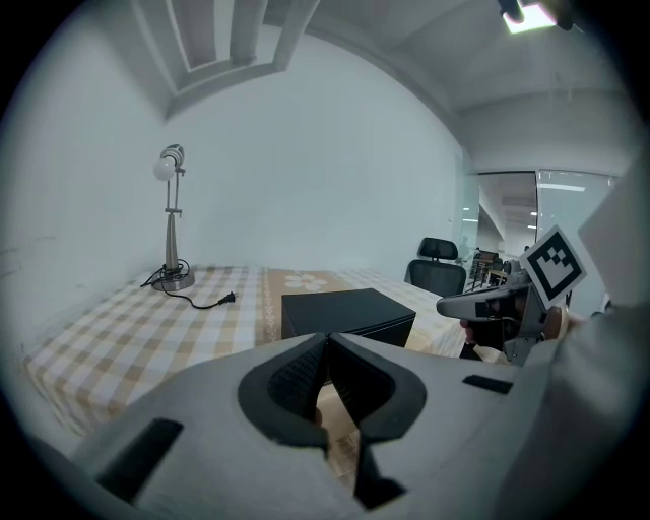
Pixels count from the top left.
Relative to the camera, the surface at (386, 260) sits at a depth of 1034 mm.
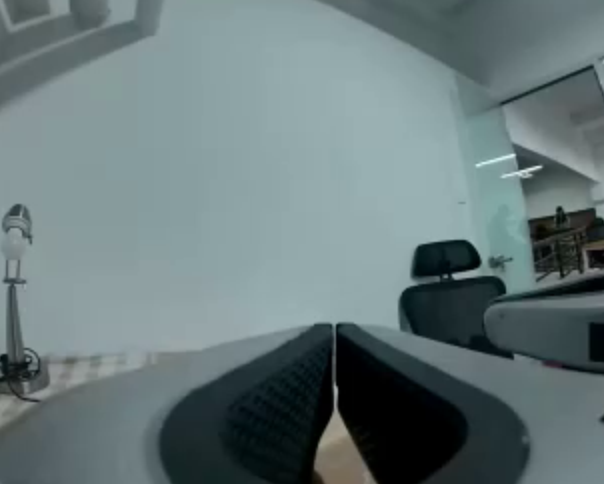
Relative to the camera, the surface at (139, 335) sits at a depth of 889 mm.
